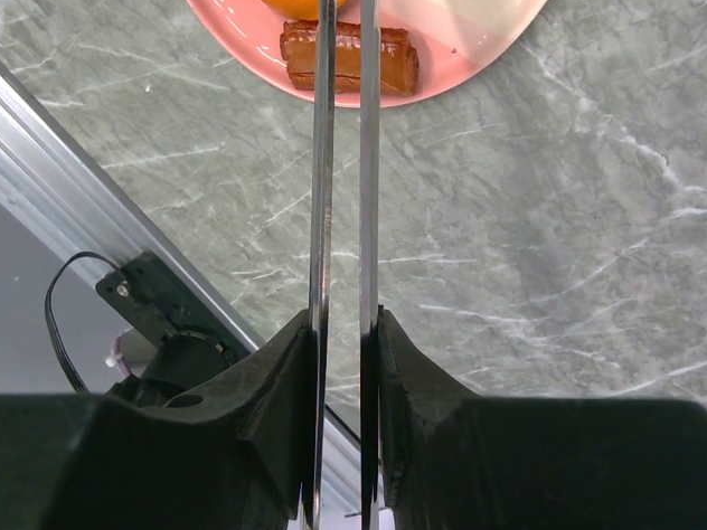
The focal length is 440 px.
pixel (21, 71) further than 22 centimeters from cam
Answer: Yes
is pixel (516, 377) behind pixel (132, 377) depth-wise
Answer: Yes
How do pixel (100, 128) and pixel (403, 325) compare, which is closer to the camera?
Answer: Pixel (100, 128)
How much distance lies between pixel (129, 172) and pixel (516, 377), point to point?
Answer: ~34.3 centimeters
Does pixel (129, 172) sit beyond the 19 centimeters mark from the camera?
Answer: Yes
